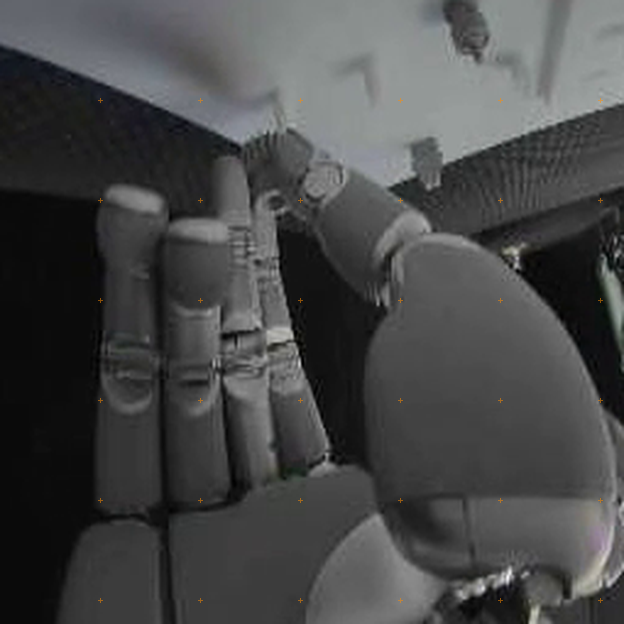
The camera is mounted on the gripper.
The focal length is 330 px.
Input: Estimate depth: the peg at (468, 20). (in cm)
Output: 8.6 cm.
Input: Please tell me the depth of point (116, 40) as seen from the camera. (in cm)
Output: 8.3 cm.
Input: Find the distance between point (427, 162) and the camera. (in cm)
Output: 19.1 cm.
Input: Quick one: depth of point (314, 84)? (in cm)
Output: 12.9 cm.
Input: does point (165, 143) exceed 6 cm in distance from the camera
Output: Yes.
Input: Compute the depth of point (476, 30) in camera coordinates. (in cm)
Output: 8.6 cm.
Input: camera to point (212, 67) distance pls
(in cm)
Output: 10.8 cm.
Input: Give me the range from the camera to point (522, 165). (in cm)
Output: 26.9 cm.
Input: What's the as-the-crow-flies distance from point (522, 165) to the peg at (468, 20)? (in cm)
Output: 24.2 cm.
